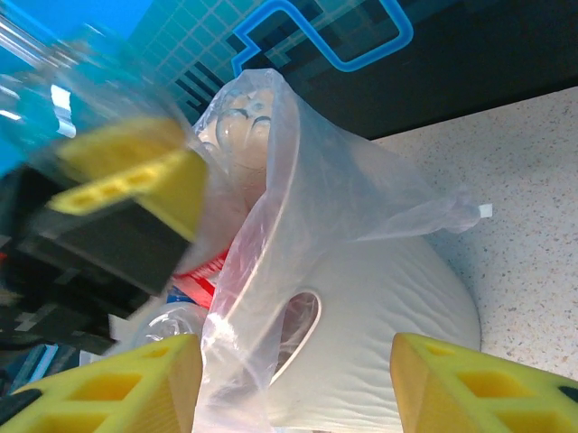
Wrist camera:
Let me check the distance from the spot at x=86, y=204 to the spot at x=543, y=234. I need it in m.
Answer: About 0.417 m.
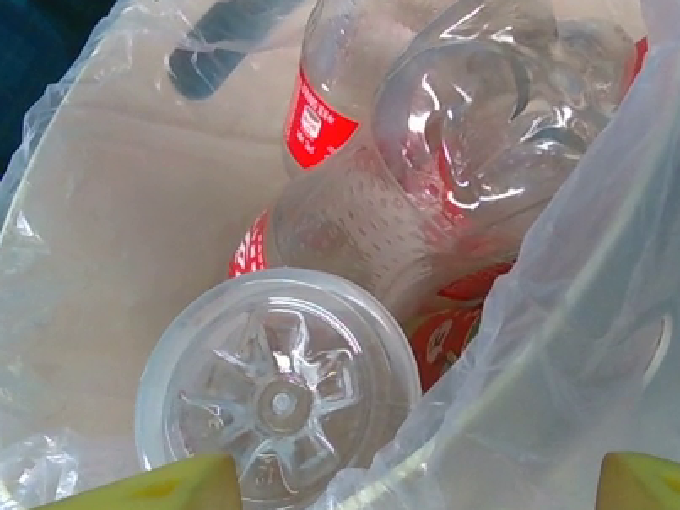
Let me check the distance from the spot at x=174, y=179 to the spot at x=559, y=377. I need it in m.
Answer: About 0.248 m.
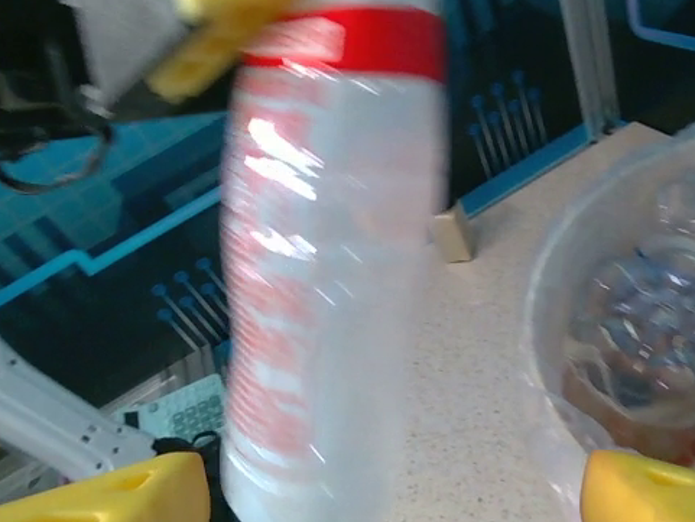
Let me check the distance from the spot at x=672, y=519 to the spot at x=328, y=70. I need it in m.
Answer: About 0.100 m.
